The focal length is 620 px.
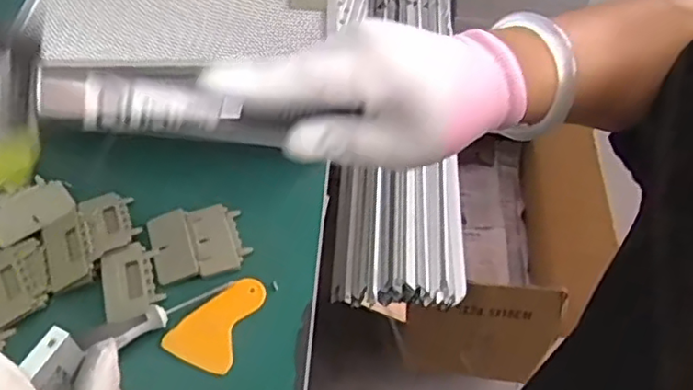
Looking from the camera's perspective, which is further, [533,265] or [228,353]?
[533,265]

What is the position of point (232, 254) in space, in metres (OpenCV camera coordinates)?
(-0.118, 0.061, 0.639)

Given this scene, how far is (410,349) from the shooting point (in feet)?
3.453

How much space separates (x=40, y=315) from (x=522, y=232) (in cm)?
91.6

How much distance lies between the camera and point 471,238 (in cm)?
120.6

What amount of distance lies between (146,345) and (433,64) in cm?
39.4

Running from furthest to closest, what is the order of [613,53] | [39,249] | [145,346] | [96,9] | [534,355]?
[534,355] > [96,9] > [39,249] > [145,346] > [613,53]

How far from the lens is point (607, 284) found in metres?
0.402

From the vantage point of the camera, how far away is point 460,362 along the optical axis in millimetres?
1055

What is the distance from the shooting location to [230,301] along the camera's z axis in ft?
1.978

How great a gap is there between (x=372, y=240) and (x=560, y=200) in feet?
2.004

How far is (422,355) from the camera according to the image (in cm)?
105.8

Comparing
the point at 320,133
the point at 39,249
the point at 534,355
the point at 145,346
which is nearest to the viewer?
the point at 320,133

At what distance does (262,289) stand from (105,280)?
158mm

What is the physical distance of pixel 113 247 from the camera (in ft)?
2.079

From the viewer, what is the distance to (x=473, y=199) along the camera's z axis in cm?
123.2

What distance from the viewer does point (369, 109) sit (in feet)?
1.015

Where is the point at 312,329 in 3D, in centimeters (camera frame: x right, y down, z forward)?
(-3.4, 13.2, 60.2)

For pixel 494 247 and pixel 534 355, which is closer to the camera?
pixel 534 355

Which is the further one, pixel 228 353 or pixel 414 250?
pixel 414 250

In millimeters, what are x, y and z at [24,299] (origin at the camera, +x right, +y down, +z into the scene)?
(-312, 101, 596)

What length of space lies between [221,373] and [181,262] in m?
0.128

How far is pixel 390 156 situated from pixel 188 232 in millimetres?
389
